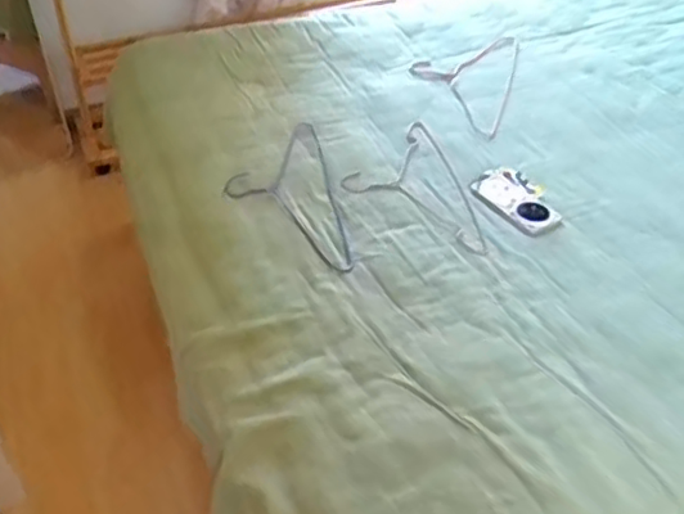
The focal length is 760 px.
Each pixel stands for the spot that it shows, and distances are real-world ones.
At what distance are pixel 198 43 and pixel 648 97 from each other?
1.003m

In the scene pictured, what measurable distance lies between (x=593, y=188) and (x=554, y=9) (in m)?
0.708

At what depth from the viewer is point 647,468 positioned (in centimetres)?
101.8

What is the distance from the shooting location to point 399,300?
1.220 metres

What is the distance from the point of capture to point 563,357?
1146 mm

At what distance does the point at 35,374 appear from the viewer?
6.368 ft

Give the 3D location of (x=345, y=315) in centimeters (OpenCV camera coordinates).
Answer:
(0.4, 9.0, 117.7)

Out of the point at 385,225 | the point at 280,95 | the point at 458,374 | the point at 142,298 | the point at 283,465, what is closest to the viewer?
the point at 283,465

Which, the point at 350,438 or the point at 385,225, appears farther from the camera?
the point at 385,225

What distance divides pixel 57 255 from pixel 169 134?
84.0 cm

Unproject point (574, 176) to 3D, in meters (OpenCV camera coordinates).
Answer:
(0.425, -0.148, 1.463)

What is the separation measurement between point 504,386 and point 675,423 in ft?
0.721

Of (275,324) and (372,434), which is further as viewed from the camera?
(275,324)

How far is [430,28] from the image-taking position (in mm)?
1875

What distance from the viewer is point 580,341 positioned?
117.1 cm

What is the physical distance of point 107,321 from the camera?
78.61 inches

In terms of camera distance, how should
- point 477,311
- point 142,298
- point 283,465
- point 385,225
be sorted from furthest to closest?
point 142,298, point 385,225, point 477,311, point 283,465

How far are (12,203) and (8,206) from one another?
1.5cm

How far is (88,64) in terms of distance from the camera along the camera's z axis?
2265 millimetres

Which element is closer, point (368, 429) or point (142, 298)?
point (368, 429)

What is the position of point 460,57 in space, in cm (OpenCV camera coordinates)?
(26.9, -45.9, 178.8)

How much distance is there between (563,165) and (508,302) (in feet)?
1.252

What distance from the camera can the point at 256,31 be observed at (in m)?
1.859
